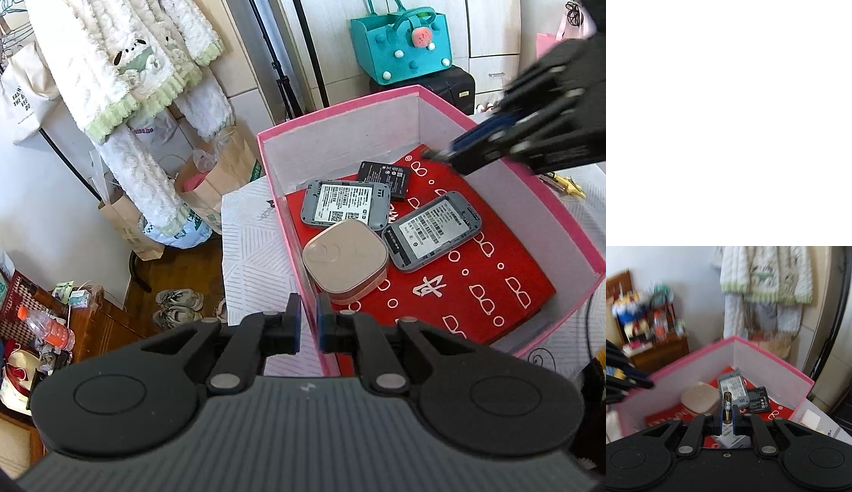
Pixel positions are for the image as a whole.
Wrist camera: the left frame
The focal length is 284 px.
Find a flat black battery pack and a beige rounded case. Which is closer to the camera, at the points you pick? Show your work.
Flat black battery pack: at (385, 176), depth ≈ 32.9 cm
Beige rounded case: at (346, 261), depth ≈ 25.8 cm
Depths: 25.8 < 32.9
Closer: beige rounded case
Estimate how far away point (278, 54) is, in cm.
103.1
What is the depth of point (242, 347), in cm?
7.6
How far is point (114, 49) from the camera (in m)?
0.41
